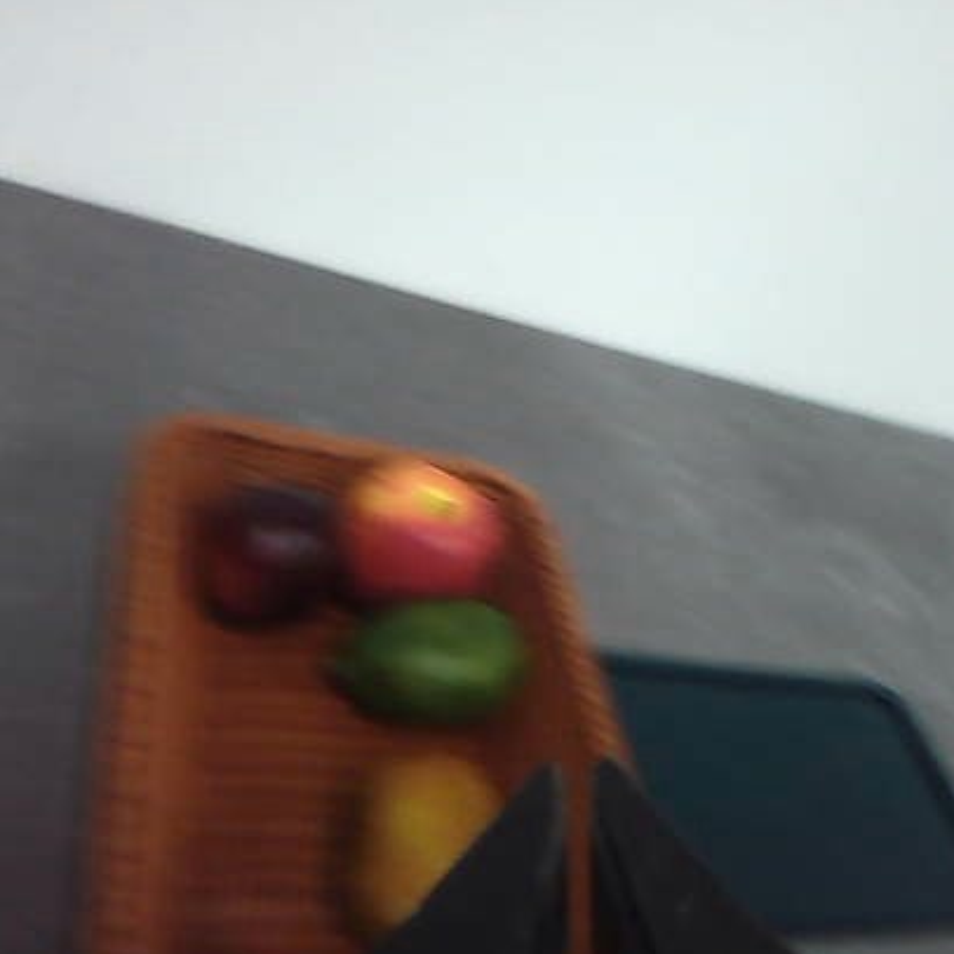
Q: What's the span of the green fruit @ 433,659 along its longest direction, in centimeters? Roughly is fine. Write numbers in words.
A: Eight centimetres
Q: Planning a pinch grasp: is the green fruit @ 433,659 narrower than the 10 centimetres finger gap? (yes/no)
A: Yes
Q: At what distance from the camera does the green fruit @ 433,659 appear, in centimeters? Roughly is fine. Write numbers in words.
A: Forty-five centimetres
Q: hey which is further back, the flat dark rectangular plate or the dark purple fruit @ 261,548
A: The flat dark rectangular plate
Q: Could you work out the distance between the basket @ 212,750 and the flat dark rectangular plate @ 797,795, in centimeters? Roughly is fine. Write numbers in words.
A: Thirty centimetres
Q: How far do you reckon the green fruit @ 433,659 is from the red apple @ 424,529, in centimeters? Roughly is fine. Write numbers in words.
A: Six centimetres
